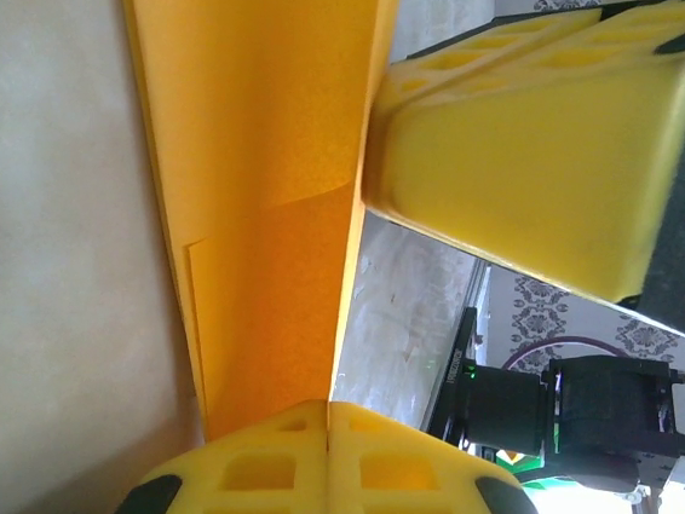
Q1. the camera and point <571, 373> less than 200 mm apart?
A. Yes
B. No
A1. B.

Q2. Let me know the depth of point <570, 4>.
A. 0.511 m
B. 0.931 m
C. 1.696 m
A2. A.

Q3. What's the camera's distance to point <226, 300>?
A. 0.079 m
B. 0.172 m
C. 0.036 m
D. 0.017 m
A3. A.

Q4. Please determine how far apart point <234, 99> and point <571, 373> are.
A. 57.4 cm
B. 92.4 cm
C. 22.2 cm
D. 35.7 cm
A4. D.

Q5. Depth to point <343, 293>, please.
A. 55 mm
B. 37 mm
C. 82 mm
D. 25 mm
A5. C.

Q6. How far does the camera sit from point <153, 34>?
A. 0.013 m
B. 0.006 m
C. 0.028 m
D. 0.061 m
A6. D.

